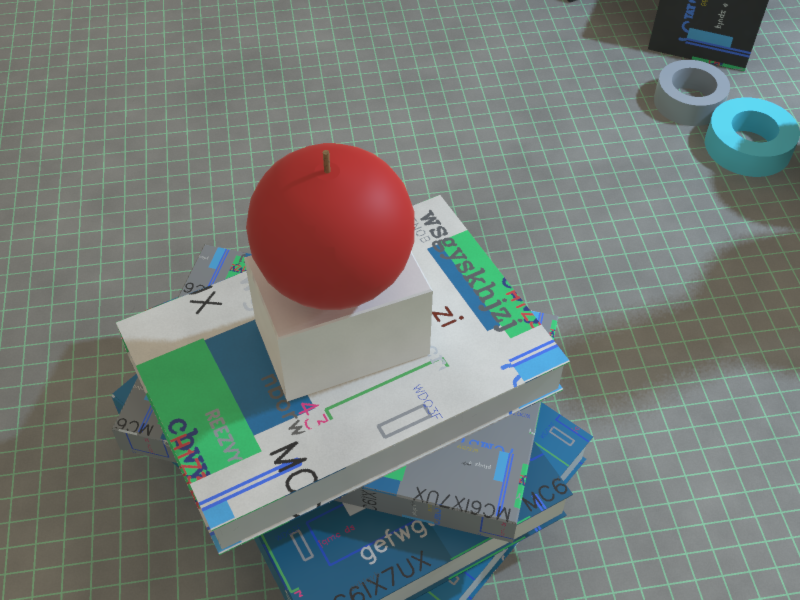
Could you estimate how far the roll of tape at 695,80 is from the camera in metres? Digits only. 0.736
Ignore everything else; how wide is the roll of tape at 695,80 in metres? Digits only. 0.047
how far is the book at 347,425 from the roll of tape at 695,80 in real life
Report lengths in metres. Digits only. 0.428
